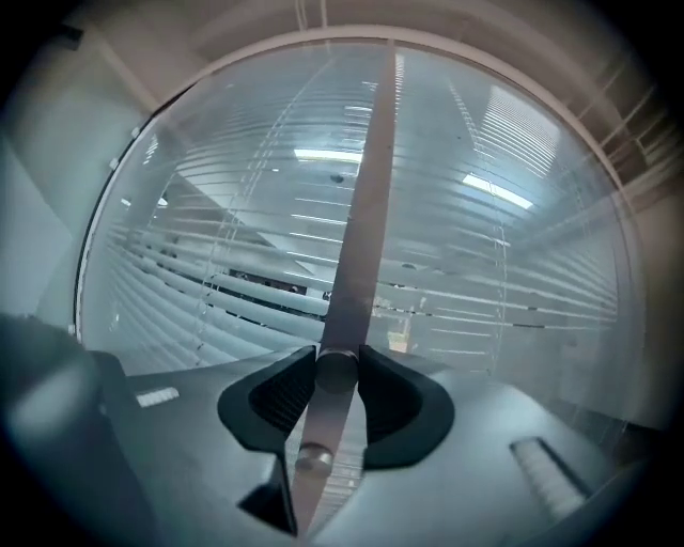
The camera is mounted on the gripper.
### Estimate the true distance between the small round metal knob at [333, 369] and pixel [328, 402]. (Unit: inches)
about 1.3 in

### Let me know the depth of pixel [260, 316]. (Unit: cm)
about 16.5 cm

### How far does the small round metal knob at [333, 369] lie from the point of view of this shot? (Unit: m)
about 0.096 m

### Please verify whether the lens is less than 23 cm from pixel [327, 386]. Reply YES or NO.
YES

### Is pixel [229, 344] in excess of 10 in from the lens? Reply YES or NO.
NO

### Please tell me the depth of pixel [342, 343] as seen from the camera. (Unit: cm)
about 10.6 cm

